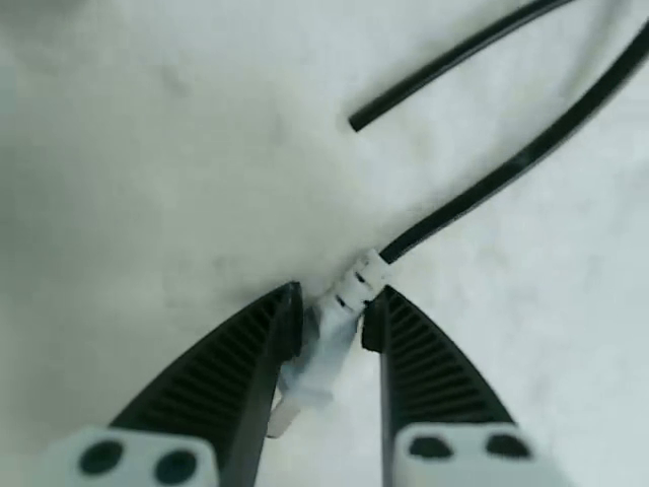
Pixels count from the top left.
* **the white two-prong plug at 322,355 observed depth (inches):** 5.3
* **measured depth of the worktop at 132,152 (inches):** 4.7
* **pixel 574,238 distance from lens (inches):** 5.2
* **camera distance pixel 615,326 minus pixel 504,92 (inches):** 1.2
* **farther object (pixel 569,312 | pixel 539,102):** pixel 569,312
* **depth reading for pixel 323,31 (inches):** 4.3
* **the worktop at 132,152–pixel 24,131 distance (inches):** 1.1
